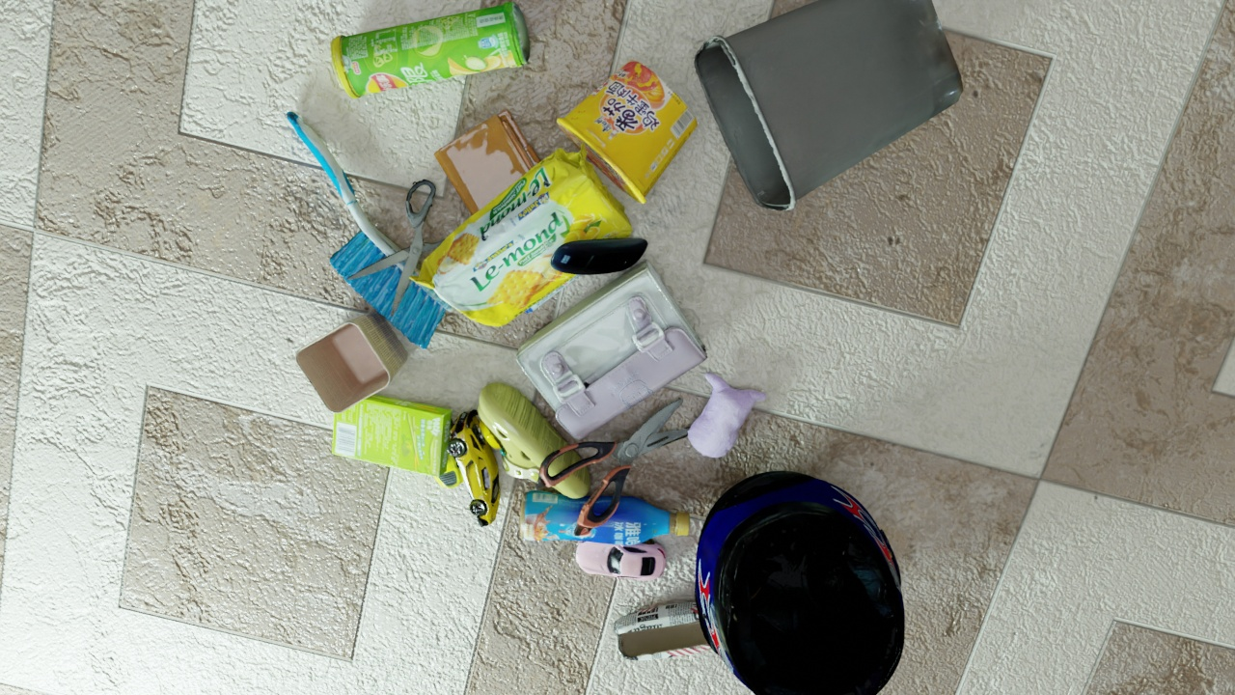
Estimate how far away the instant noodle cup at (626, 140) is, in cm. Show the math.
Opposite edges: (557, 119), (645, 203)
Physical size across the view ≈ 13.9 cm
Size in the image = √((645 − 557)² + (203 − 119)²) = 122 px
Focal length ≈ 890 px
Distance from the camera = focal length × physical size / size in the image = 890 × 13.9 / 122 = 101.4 cm
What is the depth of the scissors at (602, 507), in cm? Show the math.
Opposite edges: (520, 523), (691, 523)
Physical size across the view ≈ 21.5 cm
Size in the image = 691 − 520 = 171 px
Distance from the camera = focal length × physical size / size in the image = 890 × 21.5 / 171 = 111.9 cm
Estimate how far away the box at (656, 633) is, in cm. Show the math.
Opposite edges: (618, 645), (700, 625)
Physical size across the view ≈ 11.4 cm
Size in the image = √((700 − 618)² + (645 − 625)²) = 84 px
Distance from the camera = focal length × physical size / size in the image = 890 × 11.4 / 84 = 120.8 cm
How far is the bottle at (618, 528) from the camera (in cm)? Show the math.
Opposite edges: (524, 515), (690, 523)
Physical size across the view ≈ 21.8 cm
Size in the image = √((690 − 524)² + (523 − 515)²) = 166 px
Distance from the camera = focal length × physical size / size in the image = 890 × 21.8 / 166 = 116.9 cm
